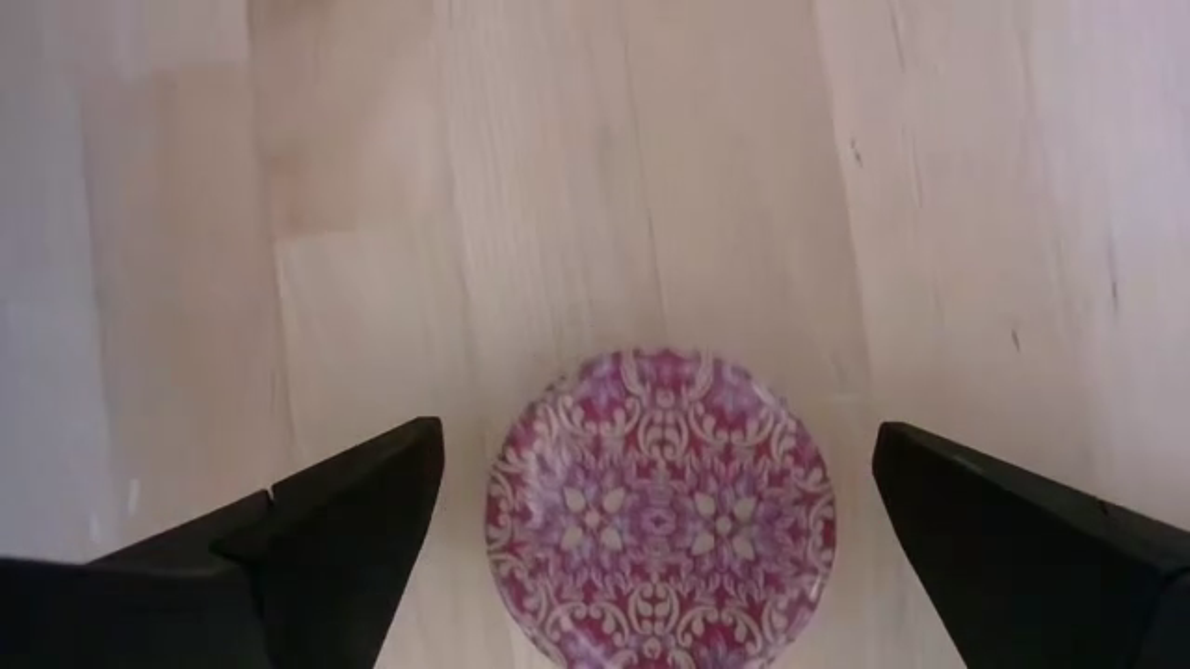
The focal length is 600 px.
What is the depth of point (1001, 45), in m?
0.14
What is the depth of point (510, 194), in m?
0.15
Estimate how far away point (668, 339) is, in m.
0.14
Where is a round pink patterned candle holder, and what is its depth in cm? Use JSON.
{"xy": [703, 493], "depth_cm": 10.3}
